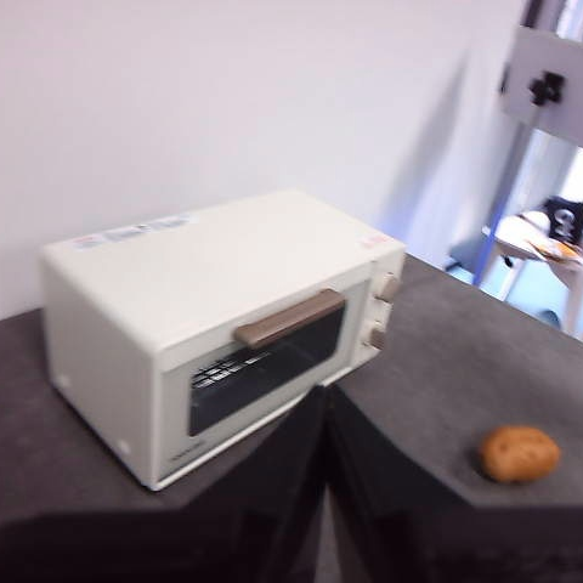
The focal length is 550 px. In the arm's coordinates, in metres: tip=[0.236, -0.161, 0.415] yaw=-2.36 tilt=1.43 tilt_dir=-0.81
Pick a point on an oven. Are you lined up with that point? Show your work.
Oven: pixel (220, 321)
Going straight down, the gripper lands: below the picture
Error right in the picture ≈ -0.071 m
Error up in the picture ≈ 0.326 m
Picture right, in the arm's axes = (cos(yaw), sin(yaw)) = (cos(-2.36), sin(-2.36)) = (-0.710, -0.704)
Picture up, in the arm's axes = (-sin(yaw), cos(yaw)) = (0.704, -0.710)
Move = error right × picture right + error up × picture up = -0.071 × (-0.710, -0.704) + 0.326 × (0.704, -0.710) = (0.280, -0.181) m
Goal = tip + move = (0.236, -0.161) + (0.280, -0.181) = (0.516, -0.342) m
Distance to move = √(0.280² + (-0.181)²) = 0.333 m
Lined up (within 0.02 m)? 0.333 ≥ 0.02, so no
